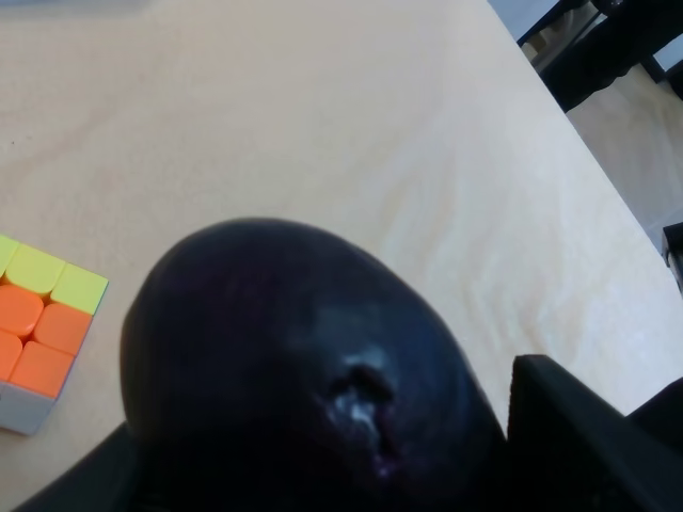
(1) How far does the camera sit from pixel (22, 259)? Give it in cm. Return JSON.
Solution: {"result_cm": 26.0}
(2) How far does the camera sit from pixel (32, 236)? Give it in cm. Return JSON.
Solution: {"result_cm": 32.4}
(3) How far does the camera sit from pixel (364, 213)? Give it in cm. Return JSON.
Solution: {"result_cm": 45.4}
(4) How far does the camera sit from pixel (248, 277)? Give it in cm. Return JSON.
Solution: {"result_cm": 8.6}
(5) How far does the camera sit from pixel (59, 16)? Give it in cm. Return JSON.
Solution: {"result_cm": 39.3}
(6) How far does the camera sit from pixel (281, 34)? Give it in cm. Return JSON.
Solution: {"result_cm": 49.4}
